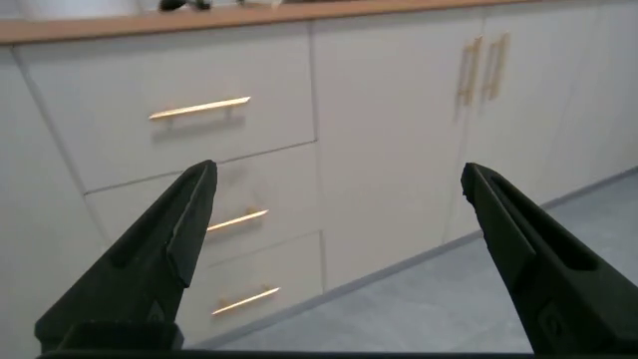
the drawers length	14.9 in.
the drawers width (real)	8.2 in.
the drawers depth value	21.1 in.
